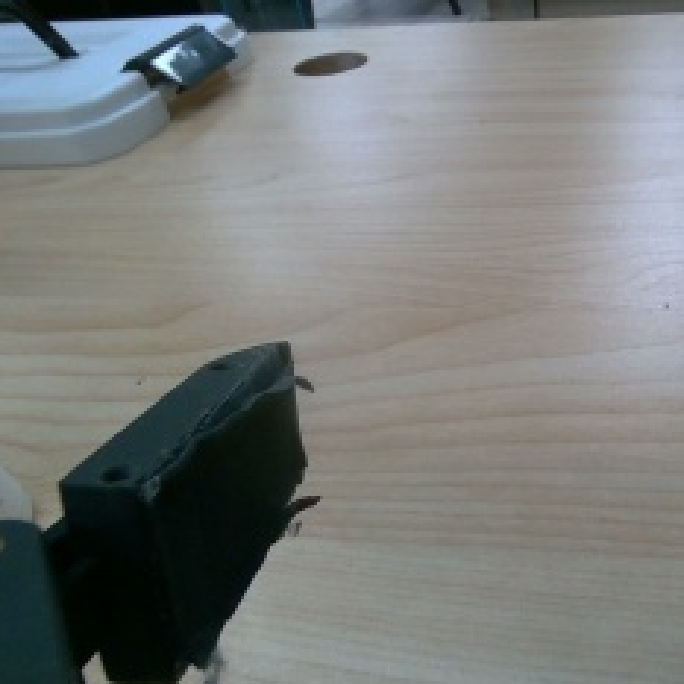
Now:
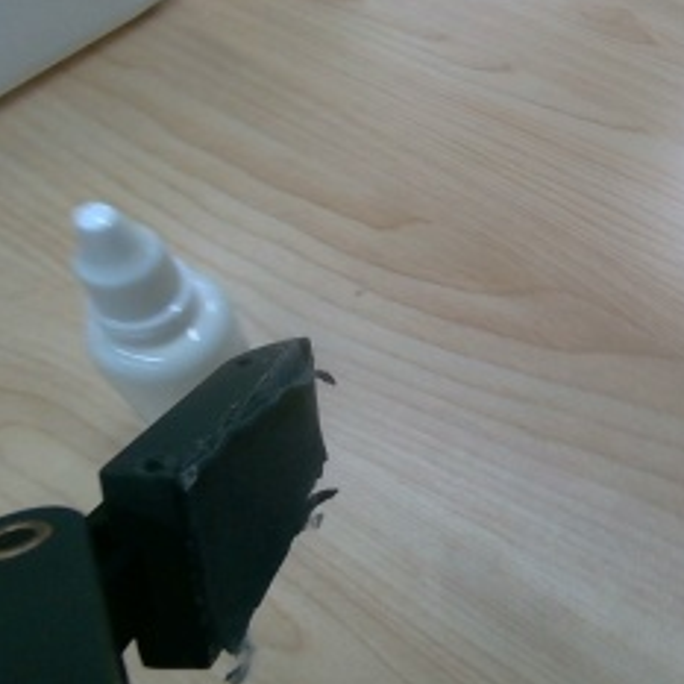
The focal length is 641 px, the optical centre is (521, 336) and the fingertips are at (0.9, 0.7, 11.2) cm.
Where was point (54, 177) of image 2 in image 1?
out of view
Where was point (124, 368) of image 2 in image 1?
out of view
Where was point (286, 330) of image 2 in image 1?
[56, 440]
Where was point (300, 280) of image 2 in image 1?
[72, 394]
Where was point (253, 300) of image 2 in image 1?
[18, 428]
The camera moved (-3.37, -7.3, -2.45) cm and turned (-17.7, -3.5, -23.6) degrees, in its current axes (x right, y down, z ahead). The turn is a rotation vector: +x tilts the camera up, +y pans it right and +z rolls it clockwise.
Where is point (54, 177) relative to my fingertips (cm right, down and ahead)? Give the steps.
In image 1: out of view, so can't triangulate
Estimated depth ≈ 21.3 cm
Right of the camera ≈ -15.7 cm
Down from the camera ≈ -5.4 cm
From the fingertips = (right, down, depth) - fingertips = (-15.7, -5.4, 21.3) - (0.9, 0.7, 11.2) = (-16.6, -6.1, 10.1) cm
Would closing now pinch that exact spot? no
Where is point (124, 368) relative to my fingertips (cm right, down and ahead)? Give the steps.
In image 1: out of view, so can't triangulate
Estimated depth ≈ 13.2 cm
Right of the camera = (x - centre x) · depth / focal length = (124 - 521) · 13.2 / 641 = -8.2 cm
Down from the camera = (y - centre y) · depth / focal length = (368 - 336) · 13.2 / 641 = 0.7 cm
From the fingertips = (right, down, depth) - fingertips = (-8.2, 0.7, 13.2) - (0.9, 0.7, 11.2) = (-9.1, 0.0, 2.0) cm
Would closing now pinch that exact spot? no
